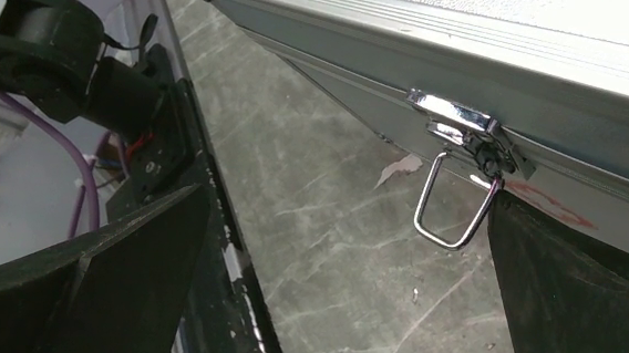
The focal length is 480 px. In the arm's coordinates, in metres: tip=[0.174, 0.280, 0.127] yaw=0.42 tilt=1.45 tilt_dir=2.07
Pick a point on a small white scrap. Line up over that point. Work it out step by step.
Small white scrap: pixel (406, 166)
Where the gripper would land: (485, 285)
Gap right in the picture: about -0.038 m
Gap up in the picture: about 0.075 m
Picture right, in the arm's axes = (cos(yaw), sin(yaw)) = (cos(0.42), sin(0.42)) = (0.913, 0.408)
Picture up, in the arm's axes = (-sin(yaw), cos(yaw)) = (-0.408, 0.913)
Move = gap right * picture right + gap up * picture up = -0.038 * (0.913, 0.408) + 0.075 * (-0.408, 0.913) = (-0.065, 0.053) m
Target = tip + move = (0.174, 0.280) + (-0.065, 0.053) = (0.109, 0.333) m
Length of the move = sqrt((-0.065)^2 + 0.053^2) = 0.084 m
Lined up before moving (within 0.02 m)? 0.084 >= 0.02, so no
